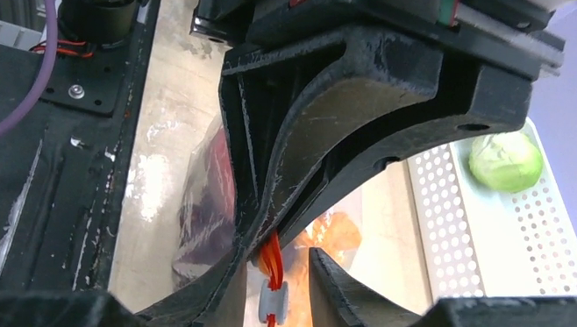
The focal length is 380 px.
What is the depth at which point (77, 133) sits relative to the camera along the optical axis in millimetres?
340

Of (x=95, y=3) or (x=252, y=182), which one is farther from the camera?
(x=95, y=3)

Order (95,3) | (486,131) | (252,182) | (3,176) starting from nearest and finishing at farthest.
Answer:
(486,131), (252,182), (3,176), (95,3)

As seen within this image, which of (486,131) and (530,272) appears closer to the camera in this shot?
(486,131)

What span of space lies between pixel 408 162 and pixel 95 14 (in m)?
0.419

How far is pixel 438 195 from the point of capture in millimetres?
474

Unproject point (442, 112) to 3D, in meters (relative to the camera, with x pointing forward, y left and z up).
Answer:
(0.091, -0.037, 0.012)

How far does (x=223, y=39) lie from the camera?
5.64 inches

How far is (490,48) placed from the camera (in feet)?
0.272

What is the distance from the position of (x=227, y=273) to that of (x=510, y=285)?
0.556m

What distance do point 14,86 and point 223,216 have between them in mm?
249

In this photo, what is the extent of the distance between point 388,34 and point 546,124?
82.2cm

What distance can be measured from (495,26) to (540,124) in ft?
2.625

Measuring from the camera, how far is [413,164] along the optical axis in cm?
52.3

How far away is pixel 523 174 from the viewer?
20.31 inches

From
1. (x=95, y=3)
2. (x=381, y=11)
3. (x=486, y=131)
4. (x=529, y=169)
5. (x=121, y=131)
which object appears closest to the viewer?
(x=381, y=11)

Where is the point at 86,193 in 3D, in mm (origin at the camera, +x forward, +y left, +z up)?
(326, 175, -26)

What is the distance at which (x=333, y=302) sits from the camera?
8.5 cm

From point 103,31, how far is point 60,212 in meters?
0.176

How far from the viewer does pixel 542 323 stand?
0.032 m

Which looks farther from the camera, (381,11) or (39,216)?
(39,216)

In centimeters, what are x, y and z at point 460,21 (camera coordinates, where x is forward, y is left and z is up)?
(8.0, -3.7, 3.0)

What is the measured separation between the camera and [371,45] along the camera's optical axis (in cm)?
7.2
